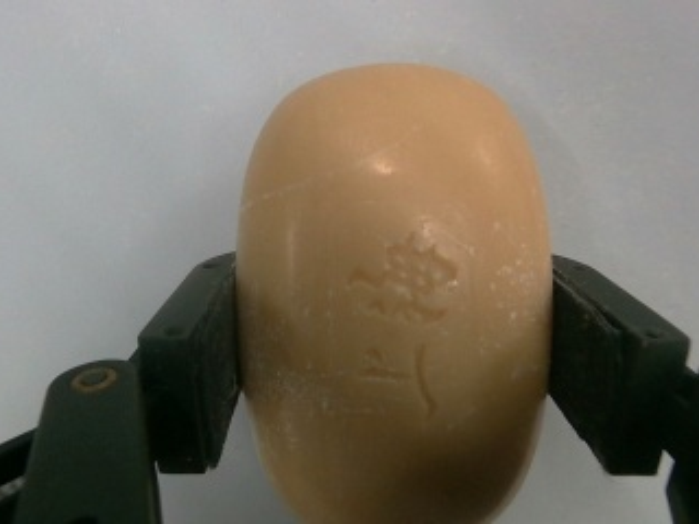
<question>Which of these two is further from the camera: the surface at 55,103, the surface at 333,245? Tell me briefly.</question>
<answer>The surface at 55,103 is further away.</answer>
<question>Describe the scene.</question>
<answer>A smooth, tan, rounded object with engraved markings sits between two black gripper fingers. Its surface is shiny, with some pale specks and faint scratches. The background is a plain light grey surface.</answer>
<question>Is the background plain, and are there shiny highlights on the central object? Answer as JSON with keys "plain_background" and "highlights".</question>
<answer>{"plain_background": true, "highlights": true}</answer>
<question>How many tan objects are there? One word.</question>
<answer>One</answer>
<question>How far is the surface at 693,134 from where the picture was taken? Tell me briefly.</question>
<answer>I'd say 10.6 centimetres.</answer>
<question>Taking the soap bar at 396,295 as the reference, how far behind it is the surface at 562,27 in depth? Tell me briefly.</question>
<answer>That's about 3.0 centimetres.</answer>
